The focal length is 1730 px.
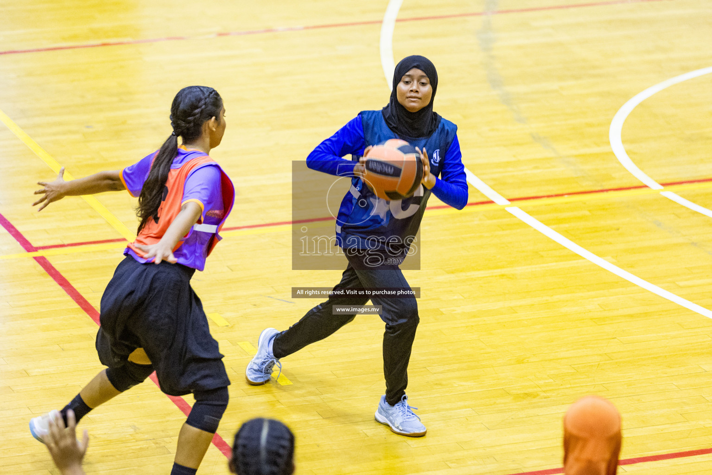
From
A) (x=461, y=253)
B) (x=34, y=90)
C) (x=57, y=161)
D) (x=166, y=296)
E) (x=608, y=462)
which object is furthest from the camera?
(x=34, y=90)

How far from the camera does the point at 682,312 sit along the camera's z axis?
454 inches

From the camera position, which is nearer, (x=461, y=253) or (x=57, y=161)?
(x=461, y=253)

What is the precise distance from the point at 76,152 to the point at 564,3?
10.1m

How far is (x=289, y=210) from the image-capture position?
46.5 ft

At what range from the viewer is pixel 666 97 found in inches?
723

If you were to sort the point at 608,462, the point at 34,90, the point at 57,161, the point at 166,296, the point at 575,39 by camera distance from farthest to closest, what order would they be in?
the point at 575,39 > the point at 34,90 > the point at 57,161 > the point at 166,296 > the point at 608,462

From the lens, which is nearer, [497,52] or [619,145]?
[619,145]

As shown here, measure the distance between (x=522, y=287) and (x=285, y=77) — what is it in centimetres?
765

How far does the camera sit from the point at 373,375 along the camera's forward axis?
33.6ft

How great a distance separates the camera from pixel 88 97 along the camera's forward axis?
18.0 m

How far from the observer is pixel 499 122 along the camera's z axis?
17375mm

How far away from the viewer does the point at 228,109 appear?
1750cm

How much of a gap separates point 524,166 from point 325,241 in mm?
2902

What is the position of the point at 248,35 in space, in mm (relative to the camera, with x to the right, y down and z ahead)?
(-1335, -2507, 21453)

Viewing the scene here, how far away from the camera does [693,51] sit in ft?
68.5

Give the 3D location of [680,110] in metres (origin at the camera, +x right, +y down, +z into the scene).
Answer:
(3.34, -1.31, 17.83)

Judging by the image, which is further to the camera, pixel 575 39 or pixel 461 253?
pixel 575 39

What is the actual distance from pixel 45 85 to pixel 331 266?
6588 millimetres

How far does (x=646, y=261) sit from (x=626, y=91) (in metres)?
6.19

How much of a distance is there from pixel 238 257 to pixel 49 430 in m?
7.99

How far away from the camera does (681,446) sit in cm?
892

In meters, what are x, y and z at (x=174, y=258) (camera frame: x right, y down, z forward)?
(-0.76, 0.09, 7.23)
